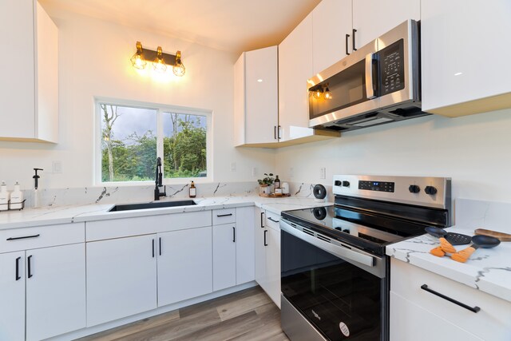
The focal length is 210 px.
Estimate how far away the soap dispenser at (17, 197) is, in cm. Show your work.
Edge pixels: (17, 181), (16, 209)
Physical span ≈ 21.9 cm
Span in the image = sqrt((17 - 16)^2 + (209 - 181)^2) = 28 px
Depth = focal length * physical span / span in the image = 210 * 21.9 / 28 = 164.2 cm
